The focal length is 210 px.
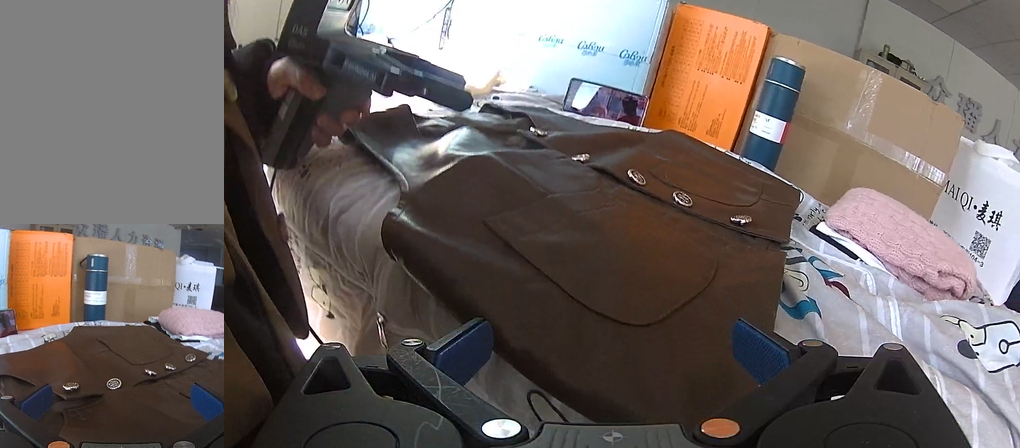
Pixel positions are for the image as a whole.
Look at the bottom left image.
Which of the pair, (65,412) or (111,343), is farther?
(111,343)

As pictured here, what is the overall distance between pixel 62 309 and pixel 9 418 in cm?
53.9

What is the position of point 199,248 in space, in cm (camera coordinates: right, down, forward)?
(250.9, -253.5, 549.5)

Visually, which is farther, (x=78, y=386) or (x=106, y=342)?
(x=106, y=342)

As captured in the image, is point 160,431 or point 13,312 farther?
point 13,312

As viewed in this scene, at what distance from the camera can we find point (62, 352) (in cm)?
36.0

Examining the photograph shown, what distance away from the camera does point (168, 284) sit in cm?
75.5

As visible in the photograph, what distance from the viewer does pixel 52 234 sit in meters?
0.52

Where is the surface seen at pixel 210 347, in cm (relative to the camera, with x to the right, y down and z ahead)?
(23.8, 2.8, 48.5)

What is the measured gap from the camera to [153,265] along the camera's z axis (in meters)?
0.71

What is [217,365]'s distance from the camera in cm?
35.5

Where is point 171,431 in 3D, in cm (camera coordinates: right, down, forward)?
(5.9, 9.7, 19.6)

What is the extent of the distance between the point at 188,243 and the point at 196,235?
0.32m

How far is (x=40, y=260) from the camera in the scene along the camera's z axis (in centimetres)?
52.8

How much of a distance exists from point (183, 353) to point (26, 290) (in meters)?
0.42

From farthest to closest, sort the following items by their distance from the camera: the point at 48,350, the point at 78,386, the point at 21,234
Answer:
1. the point at 21,234
2. the point at 48,350
3. the point at 78,386

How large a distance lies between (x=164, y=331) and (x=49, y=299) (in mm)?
329

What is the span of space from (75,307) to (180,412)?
48.2 cm

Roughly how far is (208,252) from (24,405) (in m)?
6.55

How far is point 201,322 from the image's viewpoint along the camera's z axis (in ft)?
1.68

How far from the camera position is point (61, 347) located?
37.8 cm

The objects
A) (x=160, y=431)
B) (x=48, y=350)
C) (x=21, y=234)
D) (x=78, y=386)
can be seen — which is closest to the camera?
(x=160, y=431)

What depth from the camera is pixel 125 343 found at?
0.43 m
